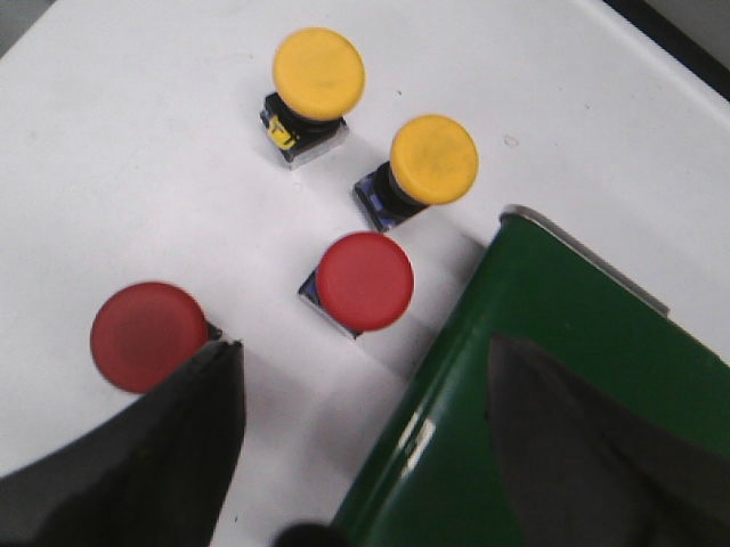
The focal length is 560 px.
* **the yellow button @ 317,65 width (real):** 3.7 cm.
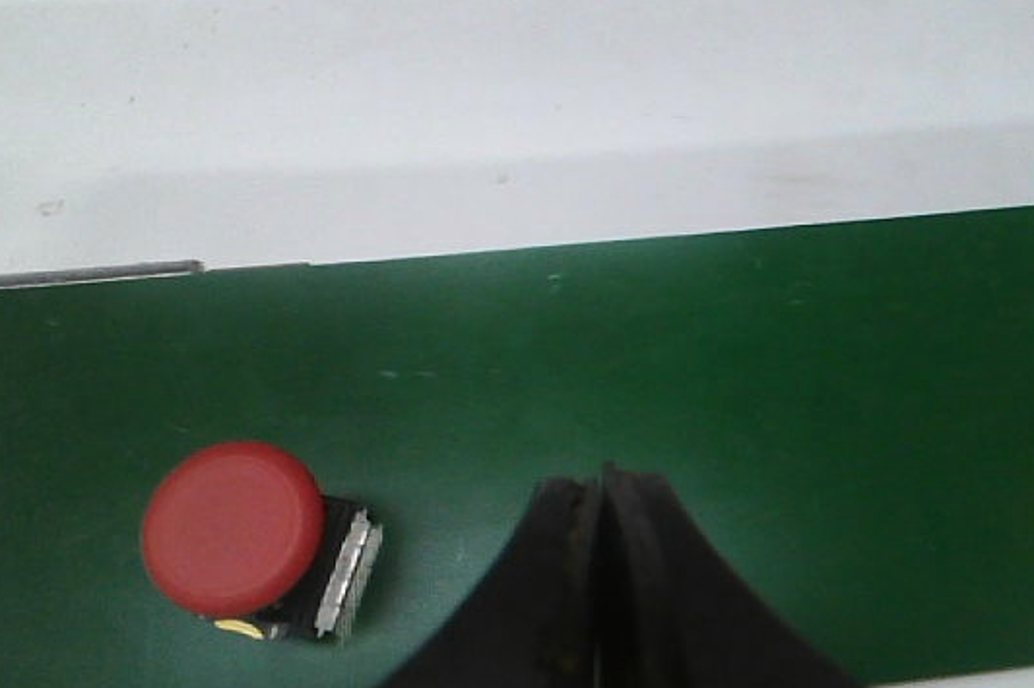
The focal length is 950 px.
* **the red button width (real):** 4.0 cm.
